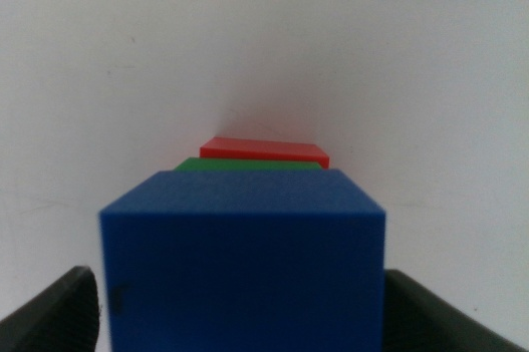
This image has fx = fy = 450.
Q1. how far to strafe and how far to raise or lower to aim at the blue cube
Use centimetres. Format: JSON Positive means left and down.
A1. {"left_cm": -0.2, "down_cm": -1.8}

